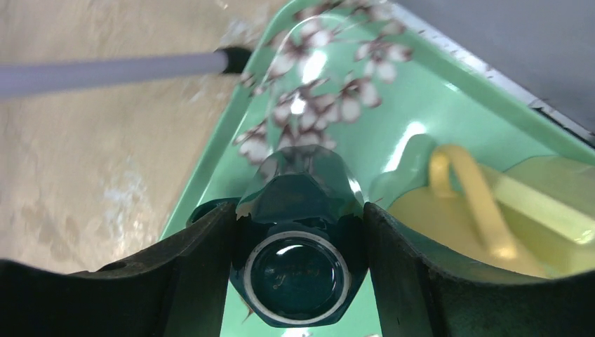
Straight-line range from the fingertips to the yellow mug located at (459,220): 10.2 cm.
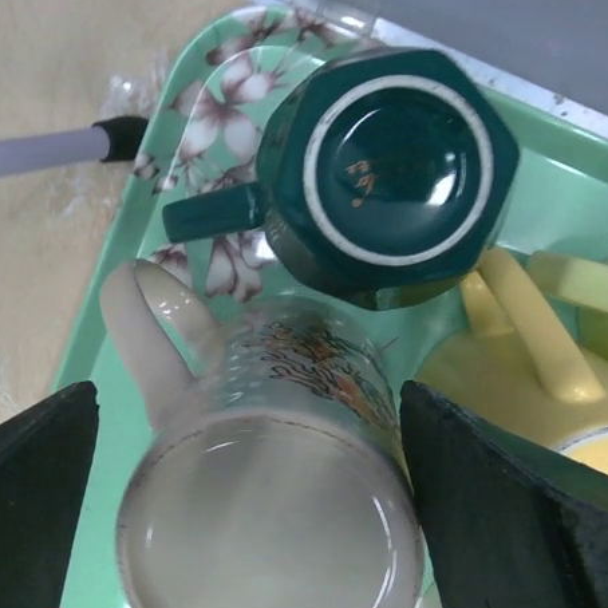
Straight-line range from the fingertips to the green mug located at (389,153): 7.8 cm.
